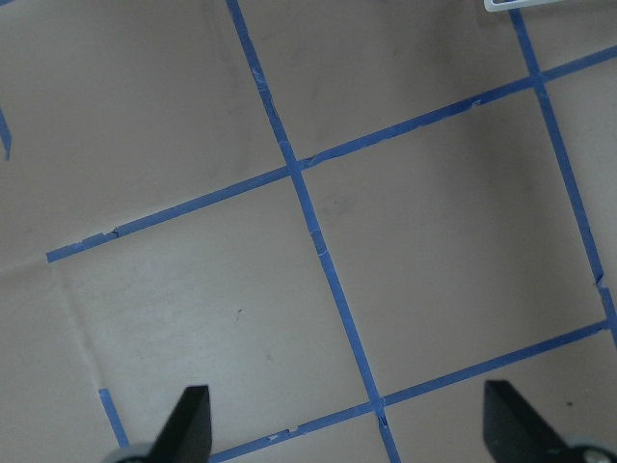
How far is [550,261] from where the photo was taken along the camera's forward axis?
0.423 metres

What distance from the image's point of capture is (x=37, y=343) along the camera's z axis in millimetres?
434

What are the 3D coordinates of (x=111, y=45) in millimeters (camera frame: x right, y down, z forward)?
(-184, -171, 413)

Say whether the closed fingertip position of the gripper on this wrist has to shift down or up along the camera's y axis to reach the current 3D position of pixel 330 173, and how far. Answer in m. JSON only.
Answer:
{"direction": "up", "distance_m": 0.112}

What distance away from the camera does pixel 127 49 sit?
0.413 m

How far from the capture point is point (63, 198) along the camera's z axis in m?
0.423

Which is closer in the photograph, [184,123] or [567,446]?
[567,446]

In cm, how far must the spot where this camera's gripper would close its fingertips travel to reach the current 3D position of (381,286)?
27.2

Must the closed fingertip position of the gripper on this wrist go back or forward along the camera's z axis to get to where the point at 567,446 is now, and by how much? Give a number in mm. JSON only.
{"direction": "back", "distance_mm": 50}

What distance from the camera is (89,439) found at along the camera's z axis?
1.444ft

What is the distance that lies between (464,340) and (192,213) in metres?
0.286

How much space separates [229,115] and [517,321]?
0.334 metres

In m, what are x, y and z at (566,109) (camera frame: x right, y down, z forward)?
(0.236, -0.113, 0.413)

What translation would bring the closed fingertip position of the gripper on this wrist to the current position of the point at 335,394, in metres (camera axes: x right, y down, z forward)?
(0.013, 0.101, 0.275)

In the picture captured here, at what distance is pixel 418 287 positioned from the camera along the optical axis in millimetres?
426

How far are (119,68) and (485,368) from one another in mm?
447

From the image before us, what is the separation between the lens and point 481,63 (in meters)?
0.410

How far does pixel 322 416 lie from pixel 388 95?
0.312 m

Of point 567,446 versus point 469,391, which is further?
point 469,391

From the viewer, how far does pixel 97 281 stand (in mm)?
429

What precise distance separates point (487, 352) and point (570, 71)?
27.3 centimetres

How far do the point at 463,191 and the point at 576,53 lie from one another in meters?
0.162

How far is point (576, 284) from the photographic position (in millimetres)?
425

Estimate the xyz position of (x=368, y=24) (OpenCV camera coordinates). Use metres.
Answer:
(0.053, -0.189, 0.409)
